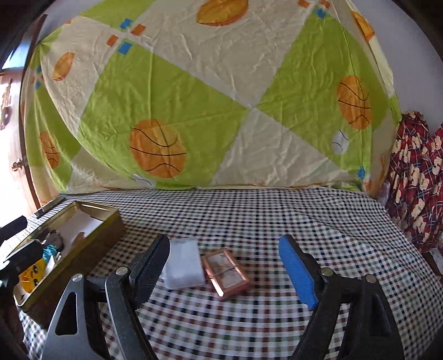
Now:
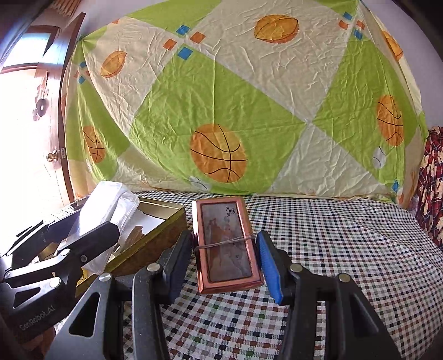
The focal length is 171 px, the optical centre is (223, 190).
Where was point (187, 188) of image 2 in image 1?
[133, 185]
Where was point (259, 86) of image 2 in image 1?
[196, 74]
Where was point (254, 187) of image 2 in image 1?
[195, 181]
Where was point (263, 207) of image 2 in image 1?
[204, 202]
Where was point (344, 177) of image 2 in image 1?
[297, 164]
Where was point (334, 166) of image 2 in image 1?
[285, 154]
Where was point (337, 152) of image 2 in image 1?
[287, 138]
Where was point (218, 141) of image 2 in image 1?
[155, 136]
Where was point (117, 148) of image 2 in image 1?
[69, 151]
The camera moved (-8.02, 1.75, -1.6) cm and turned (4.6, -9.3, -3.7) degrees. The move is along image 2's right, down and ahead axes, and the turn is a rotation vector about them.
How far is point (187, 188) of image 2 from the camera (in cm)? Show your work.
In image 1: (133, 185)
Lens distortion: too large to triangulate
Estimated depth: about 52.4 cm
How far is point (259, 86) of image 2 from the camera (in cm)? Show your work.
In image 1: (196, 74)
Lens distortion: too large to triangulate
Estimated depth: about 36.4 cm
